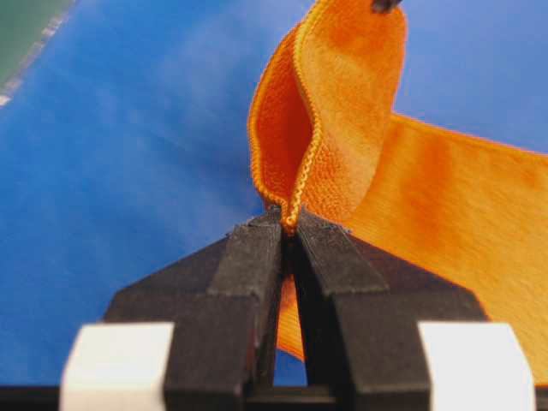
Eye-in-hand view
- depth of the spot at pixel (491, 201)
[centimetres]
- The depth is 27.8cm.
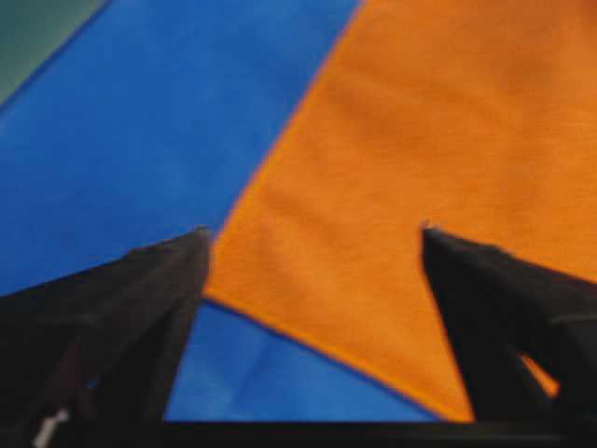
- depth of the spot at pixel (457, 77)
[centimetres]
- The depth is 32.9cm.
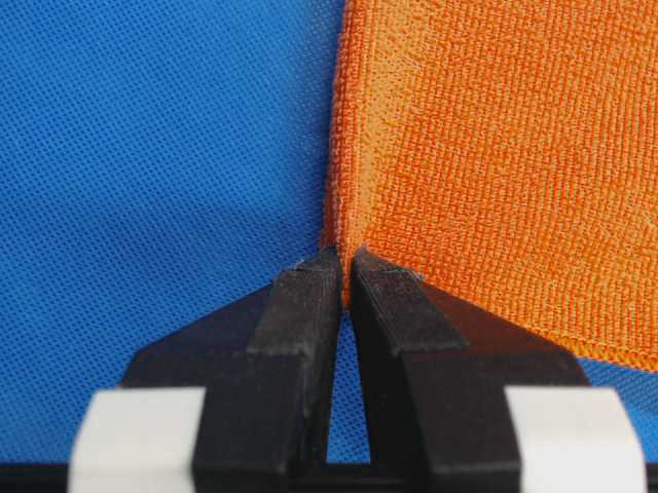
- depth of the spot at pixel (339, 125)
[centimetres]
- The depth is 17.3cm.
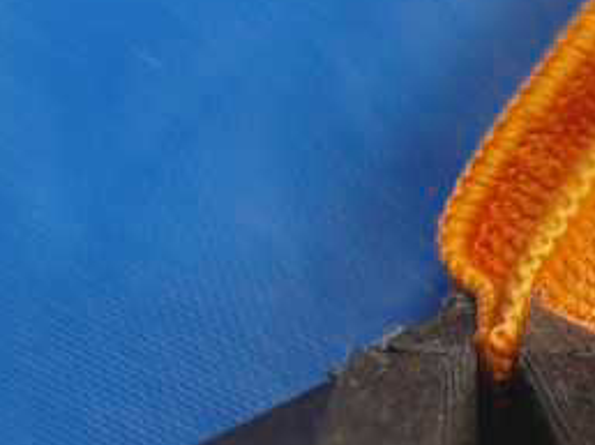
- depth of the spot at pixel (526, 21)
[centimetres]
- The depth is 20.2cm.
